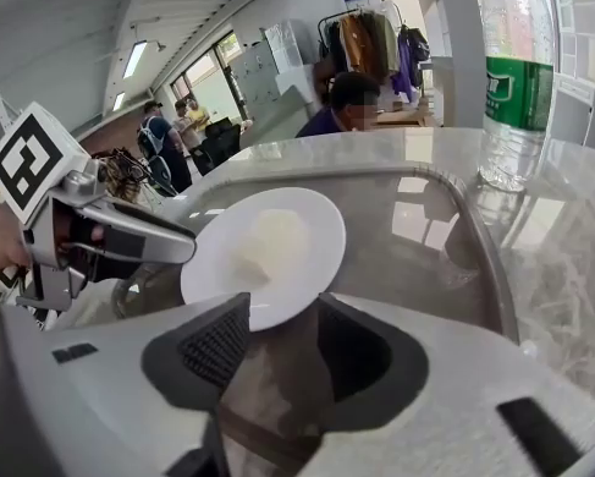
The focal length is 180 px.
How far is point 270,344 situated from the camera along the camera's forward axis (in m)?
0.118

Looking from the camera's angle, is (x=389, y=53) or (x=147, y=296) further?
(x=389, y=53)

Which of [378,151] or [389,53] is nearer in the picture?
[378,151]

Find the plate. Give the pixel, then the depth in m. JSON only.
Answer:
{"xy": [266, 245], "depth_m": 0.177}

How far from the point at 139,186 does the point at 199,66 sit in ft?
12.085

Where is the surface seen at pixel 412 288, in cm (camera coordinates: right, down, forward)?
(7.6, 3.5, 11.6)

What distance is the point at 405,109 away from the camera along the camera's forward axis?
5.814ft

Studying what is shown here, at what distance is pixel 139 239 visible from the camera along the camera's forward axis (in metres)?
0.123

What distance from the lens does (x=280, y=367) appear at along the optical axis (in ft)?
0.350

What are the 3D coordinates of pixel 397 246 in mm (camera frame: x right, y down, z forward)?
(79, 8, 139)

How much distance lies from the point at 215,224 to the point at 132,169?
2.054 metres

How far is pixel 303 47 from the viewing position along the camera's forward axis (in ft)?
5.493

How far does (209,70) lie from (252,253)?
488.3 cm

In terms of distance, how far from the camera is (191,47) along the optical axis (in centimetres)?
219.6

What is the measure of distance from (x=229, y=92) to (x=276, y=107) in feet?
5.712

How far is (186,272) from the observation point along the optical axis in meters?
0.158

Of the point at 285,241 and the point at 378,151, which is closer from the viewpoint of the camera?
the point at 285,241

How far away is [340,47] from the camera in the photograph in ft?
4.745
